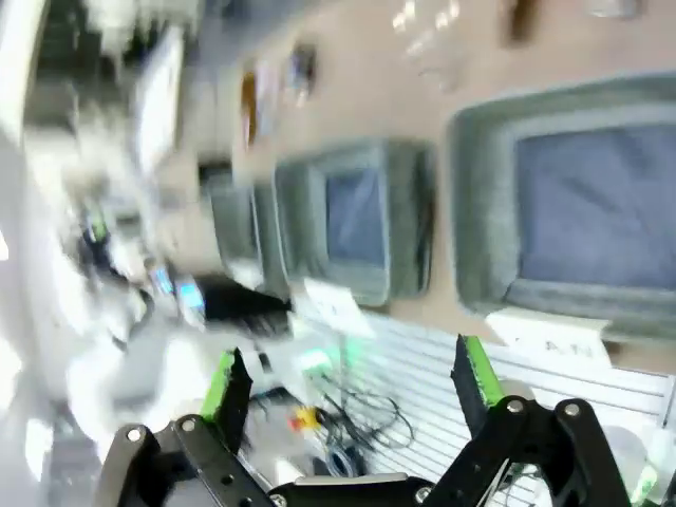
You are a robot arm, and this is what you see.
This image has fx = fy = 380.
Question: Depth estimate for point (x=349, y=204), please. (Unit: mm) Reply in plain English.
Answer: It's 674 mm away.

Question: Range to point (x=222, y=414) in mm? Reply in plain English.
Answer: 106 mm or so.

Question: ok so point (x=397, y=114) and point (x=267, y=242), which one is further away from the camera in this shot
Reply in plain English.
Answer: My answer is point (x=267, y=242).

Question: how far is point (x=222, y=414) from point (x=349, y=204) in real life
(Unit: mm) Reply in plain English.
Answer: 589 mm

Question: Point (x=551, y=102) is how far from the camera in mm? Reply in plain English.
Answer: That's 320 mm.

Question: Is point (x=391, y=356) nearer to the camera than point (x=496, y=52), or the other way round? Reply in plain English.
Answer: That would be point (x=496, y=52).

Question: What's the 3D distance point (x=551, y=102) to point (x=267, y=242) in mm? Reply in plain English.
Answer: It's about 580 mm.

